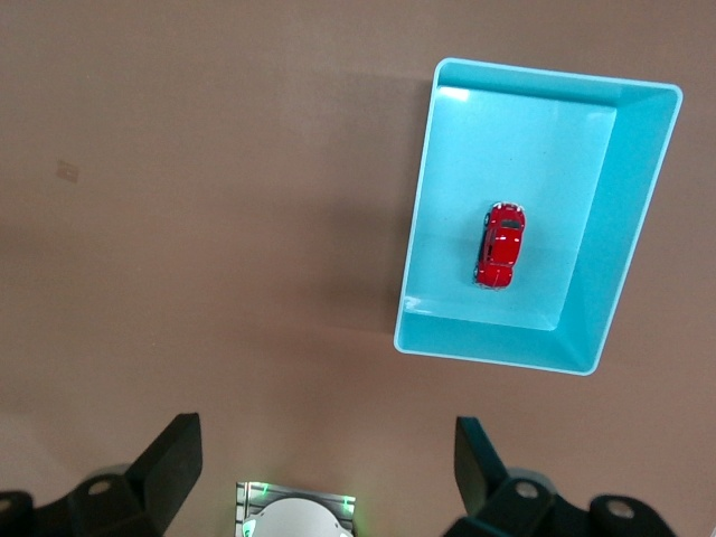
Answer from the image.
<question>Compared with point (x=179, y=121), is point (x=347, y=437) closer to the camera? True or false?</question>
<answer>false</answer>
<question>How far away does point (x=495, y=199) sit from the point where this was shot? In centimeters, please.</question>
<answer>approx. 55.3 cm</answer>
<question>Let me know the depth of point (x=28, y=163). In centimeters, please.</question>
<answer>approx. 57.1 cm</answer>
